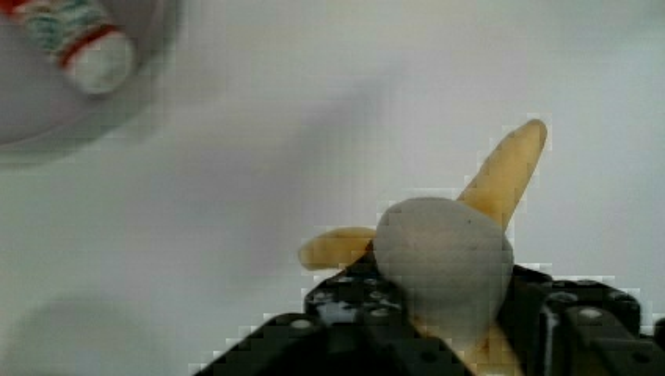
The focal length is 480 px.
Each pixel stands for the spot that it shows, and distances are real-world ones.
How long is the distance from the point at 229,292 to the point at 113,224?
8.8 cm

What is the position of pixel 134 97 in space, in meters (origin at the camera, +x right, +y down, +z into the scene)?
(-0.135, -0.057, 0.318)

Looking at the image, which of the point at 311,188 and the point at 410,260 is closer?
the point at 410,260

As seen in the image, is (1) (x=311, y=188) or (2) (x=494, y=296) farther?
(1) (x=311, y=188)

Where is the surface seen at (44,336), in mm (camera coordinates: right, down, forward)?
(-189, 97, 309)

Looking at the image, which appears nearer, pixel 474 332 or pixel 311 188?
pixel 474 332

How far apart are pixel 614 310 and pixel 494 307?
31 millimetres

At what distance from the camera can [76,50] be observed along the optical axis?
29.1 cm

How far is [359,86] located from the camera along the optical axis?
0.31m

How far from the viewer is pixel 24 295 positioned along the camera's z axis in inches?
12.26

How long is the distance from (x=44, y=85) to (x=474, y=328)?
312mm

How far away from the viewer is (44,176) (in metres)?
0.32

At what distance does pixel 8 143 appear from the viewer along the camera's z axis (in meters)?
0.32

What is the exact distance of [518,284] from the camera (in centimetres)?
14.2

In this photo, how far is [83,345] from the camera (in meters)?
0.31

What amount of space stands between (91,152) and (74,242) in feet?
0.19

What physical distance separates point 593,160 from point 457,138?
0.09m

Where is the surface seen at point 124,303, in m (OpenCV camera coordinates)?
(-0.137, 0.076, 0.308)

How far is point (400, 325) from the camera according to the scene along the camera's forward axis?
0.11 metres

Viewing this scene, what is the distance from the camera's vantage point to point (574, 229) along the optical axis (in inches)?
11.69

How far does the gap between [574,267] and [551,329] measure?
194 millimetres
